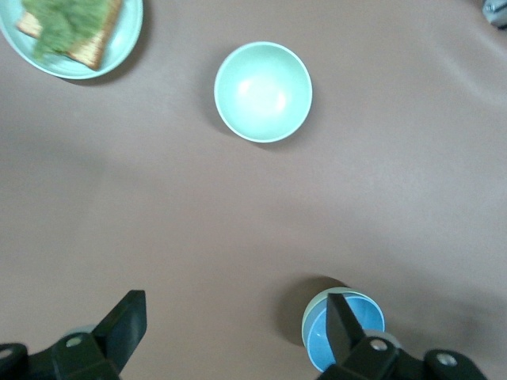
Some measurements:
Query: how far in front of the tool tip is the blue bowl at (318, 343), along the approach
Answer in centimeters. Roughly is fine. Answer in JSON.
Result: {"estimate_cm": 33}
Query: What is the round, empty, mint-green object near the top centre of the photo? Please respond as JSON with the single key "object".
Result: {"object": "bowl"}
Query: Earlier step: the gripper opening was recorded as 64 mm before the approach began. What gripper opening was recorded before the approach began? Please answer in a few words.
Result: 64 mm
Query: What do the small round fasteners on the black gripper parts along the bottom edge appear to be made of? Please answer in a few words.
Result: They appear to be metal.
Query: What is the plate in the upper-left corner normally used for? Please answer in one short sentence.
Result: It is normally used for holding or serving food.
